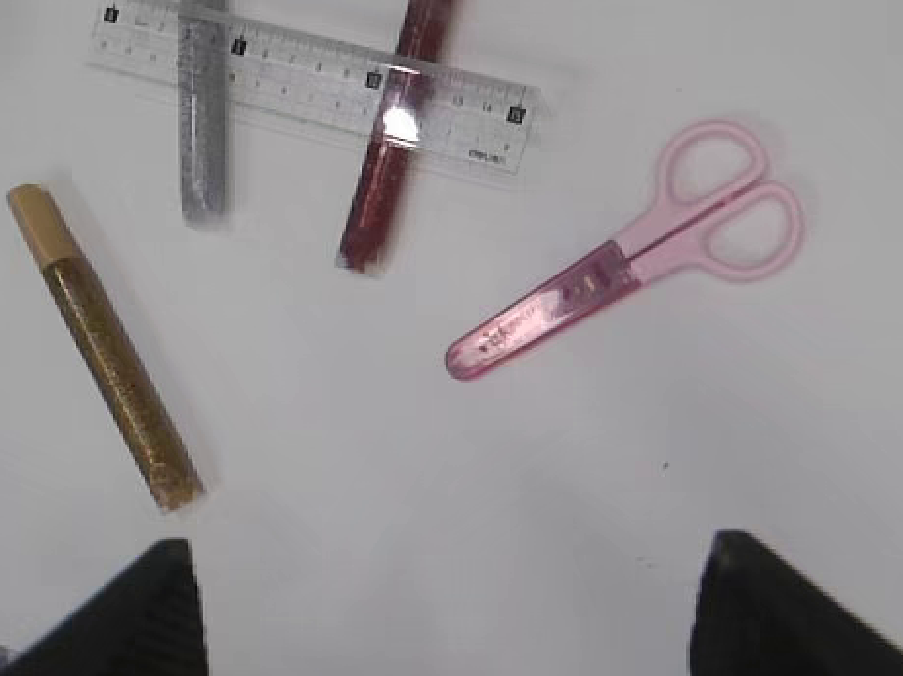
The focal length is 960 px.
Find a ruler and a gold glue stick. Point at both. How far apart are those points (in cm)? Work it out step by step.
Ruler: pixel (315, 81), depth ≈ 32.5 cm
Gold glue stick: pixel (155, 442), depth ≈ 33.4 cm
Gap in the image plane ≈ 13.6 cm
Depth gap = 33.4 - 32.5 = 0.9 cm
Total distance = √(gap in the image plane² + depth gap²) = √(13.6² + 0.9²) = 13.6 cm
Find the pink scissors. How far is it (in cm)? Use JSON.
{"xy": [667, 241], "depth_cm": 31.1}
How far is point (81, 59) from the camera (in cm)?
36.0
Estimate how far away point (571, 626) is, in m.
0.314
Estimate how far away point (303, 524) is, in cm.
33.5
